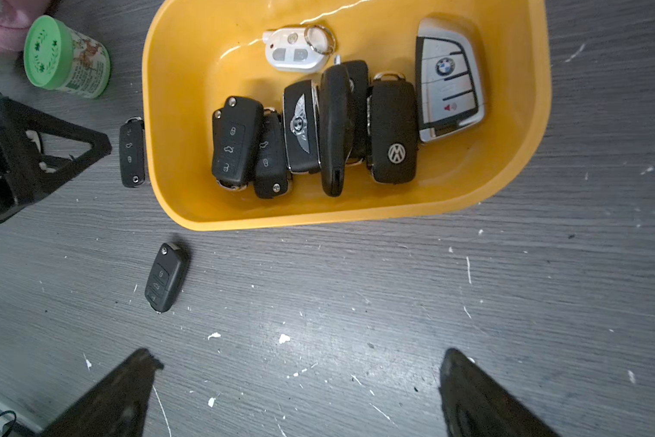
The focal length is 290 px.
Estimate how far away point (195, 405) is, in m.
0.297
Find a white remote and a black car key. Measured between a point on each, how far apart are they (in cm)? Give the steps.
White remote: at (301, 45), depth ≈ 22.5 cm
Black car key: at (238, 119), depth ≈ 22.6 cm
Gap across the image ≈ 7.2 cm
Depth gap = 22.6 - 22.5 = 0.1 cm
Straight-line distance = sqrt(gap across the image^2 + depth gap^2) = sqrt(7.2^2 + 0.1^2) = 7.2 cm
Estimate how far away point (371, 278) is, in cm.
22.1
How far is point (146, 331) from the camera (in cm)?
32.7
